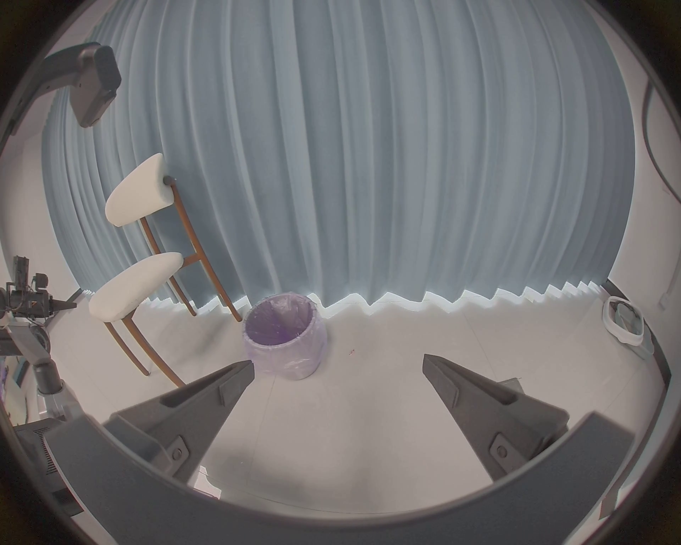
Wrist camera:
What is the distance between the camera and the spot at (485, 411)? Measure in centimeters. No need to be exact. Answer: About 5 cm.
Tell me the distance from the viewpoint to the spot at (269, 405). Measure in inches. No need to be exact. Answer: About 19 in.
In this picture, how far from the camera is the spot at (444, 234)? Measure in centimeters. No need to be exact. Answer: About 66 cm.
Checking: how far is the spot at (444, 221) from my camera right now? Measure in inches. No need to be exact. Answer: About 25 in.
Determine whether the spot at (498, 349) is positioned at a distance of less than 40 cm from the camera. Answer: No.
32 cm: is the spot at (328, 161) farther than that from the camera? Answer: Yes.
